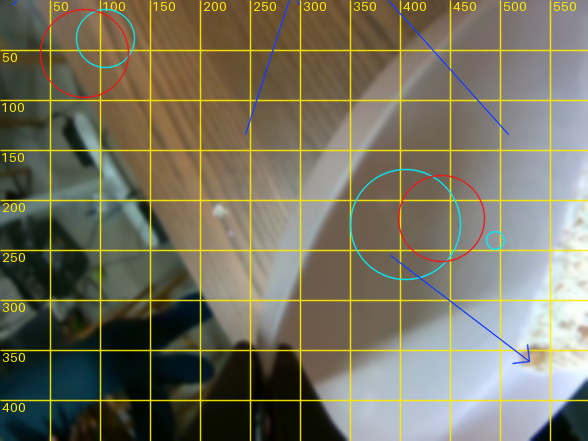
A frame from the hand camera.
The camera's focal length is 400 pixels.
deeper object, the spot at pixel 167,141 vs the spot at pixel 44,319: The spot at pixel 44,319
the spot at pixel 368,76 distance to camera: 0.245 m
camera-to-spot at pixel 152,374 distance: 1.157 m
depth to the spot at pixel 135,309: 1.848 m
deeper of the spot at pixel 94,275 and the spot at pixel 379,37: The spot at pixel 94,275
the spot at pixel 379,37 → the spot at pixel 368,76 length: 0.022 m
